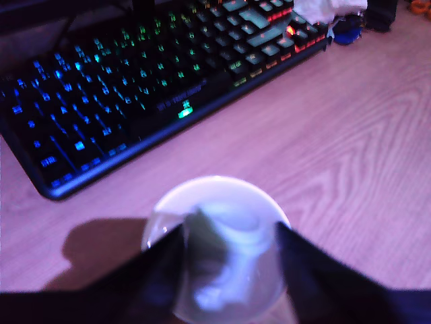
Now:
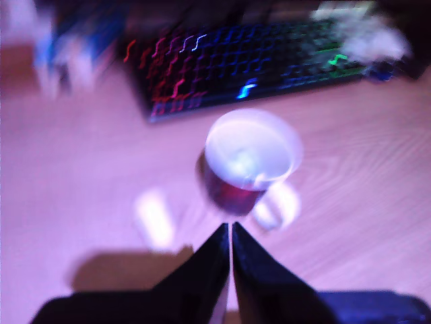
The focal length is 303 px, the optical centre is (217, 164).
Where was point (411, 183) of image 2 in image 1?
[428, 175]
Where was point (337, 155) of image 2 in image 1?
[329, 166]
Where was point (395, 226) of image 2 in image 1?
[428, 248]
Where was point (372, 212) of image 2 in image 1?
[395, 239]
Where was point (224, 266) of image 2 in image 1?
on the gripper
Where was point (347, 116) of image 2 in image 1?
[324, 103]
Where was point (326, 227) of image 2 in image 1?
hidden
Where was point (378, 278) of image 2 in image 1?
out of view
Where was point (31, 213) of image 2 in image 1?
out of view
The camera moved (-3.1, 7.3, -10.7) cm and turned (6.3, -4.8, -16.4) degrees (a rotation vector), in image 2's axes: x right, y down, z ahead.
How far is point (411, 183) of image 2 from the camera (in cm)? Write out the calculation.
In image 1: (428, 175)
Lens distortion: small
Corrected for the turn = (428, 175) rotated by (-6.3, 4.8, 16.4) degrees = (455, 279)
Parallax in y = 279 - 183 = 96 px
Pixels from centre = 279 - 164 = 115 px
Depth = (focal length · move down - pixels from centre · move ahead) / parallax = (303 · 7.3 - 115 · (-10.7)) / 96 = (2211.9 - (-1230.5)) / 96 = 3442.4 / 96 = 35.9 cm
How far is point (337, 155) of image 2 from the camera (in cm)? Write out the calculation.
In image 1: (329, 166)
Lens distortion: small
Corrected for the turn = (329, 166) rotated by (-6.3, 4.8, 16.4) degrees = (350, 237)
Parallax in y = 237 - 155 = 82 px
Pixels from centre = 237 - 164 = 73 px
Depth = (focal length · move down - pixels from centre · move ahead) / parallax = (303 · 7.3 - 73 · (-10.7)) / 82 = (2211.9 - (-781.1)) / 82 = 2993 / 82 = 36.5 cm
